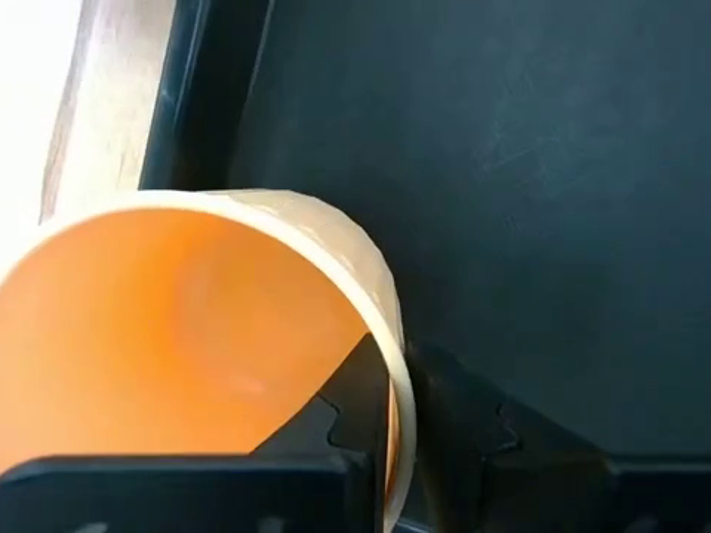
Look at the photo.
Q: What's the distance to the point at (483, 313) from the camera position?
a: 0.172 metres
b: 0.102 metres
A: a
Q: Need the farther of the point at (411, 396) and the point at (504, 62) from the camera.
a: the point at (411, 396)
b: the point at (504, 62)
A: b
Q: How far does the point at (187, 403) lie from the point of view of this shot?
a: 0.144 metres
b: 0.066 metres
A: a
Q: Find the depth of the point at (295, 430).
a: 0.190 metres
b: 0.064 metres
c: 0.132 metres
d: 0.092 metres
A: b
Q: Give me the depth of the point at (391, 179).
a: 0.170 metres
b: 0.250 metres
A: a
